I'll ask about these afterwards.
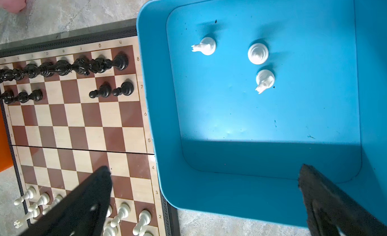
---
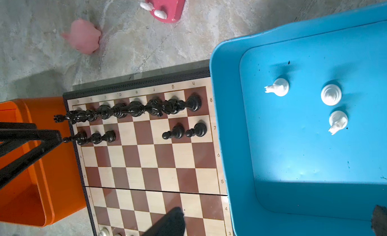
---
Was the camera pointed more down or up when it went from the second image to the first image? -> down
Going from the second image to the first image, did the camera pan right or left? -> right
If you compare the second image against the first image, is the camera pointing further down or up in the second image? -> up
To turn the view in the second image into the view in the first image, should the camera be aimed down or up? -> down
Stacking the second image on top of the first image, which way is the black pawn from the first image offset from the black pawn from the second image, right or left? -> left
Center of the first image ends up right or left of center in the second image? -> right
